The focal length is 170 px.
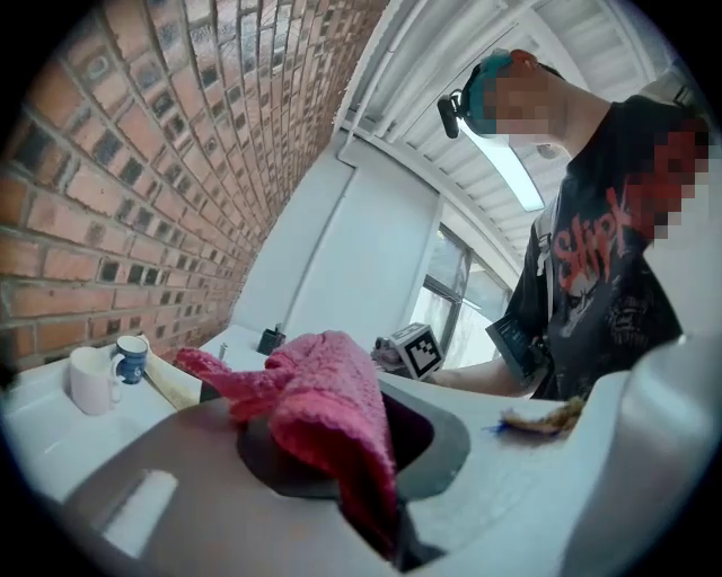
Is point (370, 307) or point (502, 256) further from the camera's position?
point (502, 256)

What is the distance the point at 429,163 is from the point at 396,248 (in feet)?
3.610

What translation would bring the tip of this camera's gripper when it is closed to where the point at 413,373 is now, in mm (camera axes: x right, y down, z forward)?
(59, 62, 98)

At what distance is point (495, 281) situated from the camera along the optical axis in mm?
2658

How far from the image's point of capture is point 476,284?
8.002ft

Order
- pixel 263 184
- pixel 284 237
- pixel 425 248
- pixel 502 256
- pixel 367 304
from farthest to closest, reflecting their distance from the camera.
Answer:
pixel 502 256 > pixel 425 248 > pixel 367 304 > pixel 284 237 > pixel 263 184

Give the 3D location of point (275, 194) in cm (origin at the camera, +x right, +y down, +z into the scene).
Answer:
(-52.7, -56.3, 89.1)

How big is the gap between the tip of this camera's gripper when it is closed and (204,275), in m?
0.783

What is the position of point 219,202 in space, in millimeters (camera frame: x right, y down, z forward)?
(-489, -290, 442)

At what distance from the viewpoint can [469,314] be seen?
2357 millimetres

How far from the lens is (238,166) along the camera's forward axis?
433mm

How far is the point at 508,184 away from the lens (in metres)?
1.015

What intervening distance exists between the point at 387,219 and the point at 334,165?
0.696 m

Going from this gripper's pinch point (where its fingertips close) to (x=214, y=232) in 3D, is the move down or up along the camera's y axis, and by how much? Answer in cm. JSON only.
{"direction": "up", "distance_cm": 25.7}

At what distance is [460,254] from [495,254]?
0.566m

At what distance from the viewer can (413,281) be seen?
1570 mm

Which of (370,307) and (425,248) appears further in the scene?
(425,248)

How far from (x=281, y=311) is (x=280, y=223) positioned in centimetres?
66.0

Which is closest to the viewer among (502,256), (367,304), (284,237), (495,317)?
(284,237)

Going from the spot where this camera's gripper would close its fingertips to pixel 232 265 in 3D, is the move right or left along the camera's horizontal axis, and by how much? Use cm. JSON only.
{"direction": "left", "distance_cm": 70.1}

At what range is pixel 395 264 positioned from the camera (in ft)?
4.931

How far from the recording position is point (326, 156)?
130.4cm

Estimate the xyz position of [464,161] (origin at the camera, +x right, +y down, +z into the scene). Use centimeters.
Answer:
(106.2, -132.2, 139.2)

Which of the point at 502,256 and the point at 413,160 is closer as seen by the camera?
the point at 413,160

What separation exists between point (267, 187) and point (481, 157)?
1914 millimetres

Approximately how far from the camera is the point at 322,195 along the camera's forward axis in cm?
128.9

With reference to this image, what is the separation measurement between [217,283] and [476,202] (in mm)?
2670
